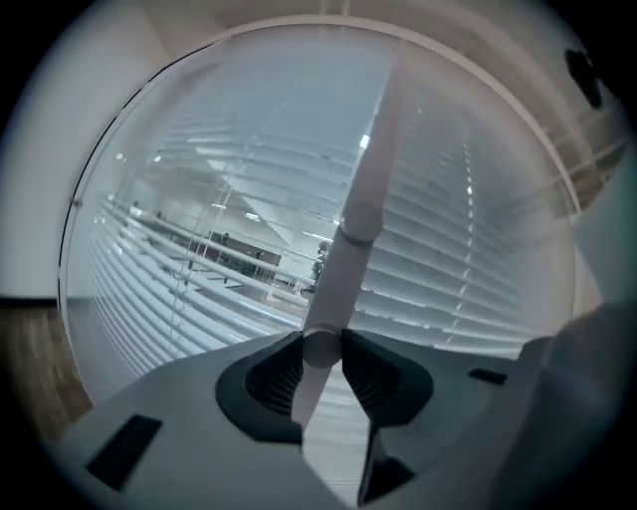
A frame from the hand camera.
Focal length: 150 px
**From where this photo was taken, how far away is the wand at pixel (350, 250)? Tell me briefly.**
Looks like 121 millimeters.

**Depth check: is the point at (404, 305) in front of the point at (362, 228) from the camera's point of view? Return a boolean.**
false

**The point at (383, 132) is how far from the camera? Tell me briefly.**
135 millimeters from the camera.

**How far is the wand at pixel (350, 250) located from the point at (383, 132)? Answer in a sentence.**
My estimate is 143 millimeters.

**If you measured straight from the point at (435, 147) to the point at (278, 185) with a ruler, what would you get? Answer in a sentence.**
It comes to 247 millimeters.

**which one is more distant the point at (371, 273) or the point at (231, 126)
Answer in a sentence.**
The point at (231, 126) lies farther out.

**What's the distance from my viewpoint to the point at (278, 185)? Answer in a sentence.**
It's roughly 163 millimeters from the lens.

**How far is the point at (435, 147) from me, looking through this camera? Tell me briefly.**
Around 171 millimeters.

